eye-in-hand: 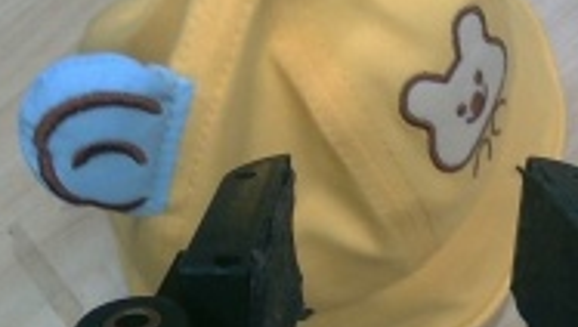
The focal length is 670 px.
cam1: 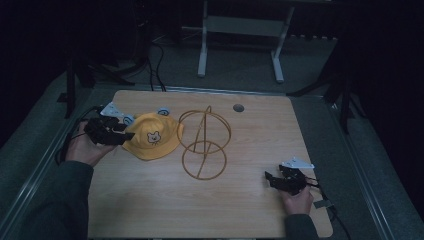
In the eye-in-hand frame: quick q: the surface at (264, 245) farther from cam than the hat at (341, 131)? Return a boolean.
False
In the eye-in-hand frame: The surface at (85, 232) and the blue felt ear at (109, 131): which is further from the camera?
The surface at (85, 232).
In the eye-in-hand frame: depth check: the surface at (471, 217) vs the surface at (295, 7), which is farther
The surface at (471, 217).
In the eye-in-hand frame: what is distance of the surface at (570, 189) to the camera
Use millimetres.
90 mm.
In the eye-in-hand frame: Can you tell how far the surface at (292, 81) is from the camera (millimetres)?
187 mm.
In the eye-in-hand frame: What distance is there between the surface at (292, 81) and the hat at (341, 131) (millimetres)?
19 mm.
